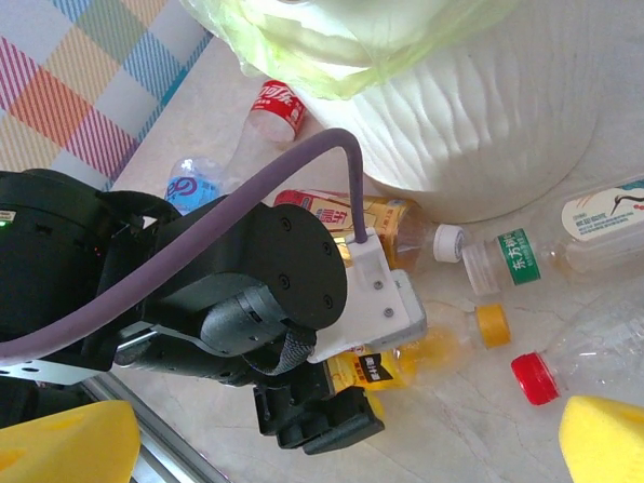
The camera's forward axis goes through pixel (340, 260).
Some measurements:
Q1. How far and in which direction is the green label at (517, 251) from the gripper's fingertips? Give it as x, y, z in inches using camera axes x right, y down, z forward.
A1. 4.9, -1.7, 8.2

Q2. What is the vector from the point where the gripper's fingertips close together to the bird-label bottle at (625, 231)? Camera axes: x right, y down, z forward. Unit: inches.
A2. 7.0, -2.1, 6.9

